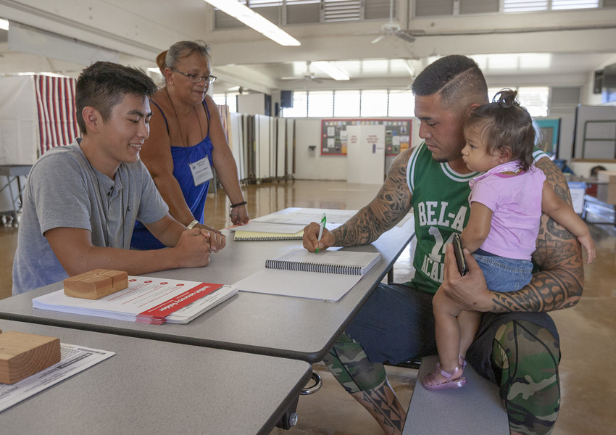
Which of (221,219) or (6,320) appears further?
(221,219)

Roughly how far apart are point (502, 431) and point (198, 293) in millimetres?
773

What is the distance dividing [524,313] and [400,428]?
2.04ft

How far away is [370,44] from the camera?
9.56 meters

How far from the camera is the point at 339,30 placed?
9570 millimetres

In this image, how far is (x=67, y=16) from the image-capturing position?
22.1 ft

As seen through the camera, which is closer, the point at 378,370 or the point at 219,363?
the point at 219,363

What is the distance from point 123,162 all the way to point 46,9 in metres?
6.12

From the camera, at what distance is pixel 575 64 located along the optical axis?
12.4 m

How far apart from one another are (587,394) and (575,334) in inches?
33.5

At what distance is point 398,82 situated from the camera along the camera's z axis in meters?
15.3

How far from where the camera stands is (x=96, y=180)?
1.54m

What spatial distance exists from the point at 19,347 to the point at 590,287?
437 centimetres

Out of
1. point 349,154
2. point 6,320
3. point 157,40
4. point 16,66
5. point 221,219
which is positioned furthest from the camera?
point 349,154

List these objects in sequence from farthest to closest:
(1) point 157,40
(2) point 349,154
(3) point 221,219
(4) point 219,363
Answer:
(2) point 349,154, (1) point 157,40, (3) point 221,219, (4) point 219,363

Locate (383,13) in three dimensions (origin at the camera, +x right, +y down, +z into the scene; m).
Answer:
(1.44, -3.92, 9.27)

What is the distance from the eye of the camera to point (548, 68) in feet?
43.0

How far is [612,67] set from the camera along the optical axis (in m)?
10.8

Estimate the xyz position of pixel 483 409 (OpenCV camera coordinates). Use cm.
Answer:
(44, 48, 121)

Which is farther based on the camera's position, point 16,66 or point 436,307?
point 16,66

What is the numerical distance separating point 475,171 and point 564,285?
0.47 m

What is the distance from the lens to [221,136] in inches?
103

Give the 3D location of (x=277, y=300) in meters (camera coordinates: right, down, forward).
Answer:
(-0.07, 0.20, 1.15)
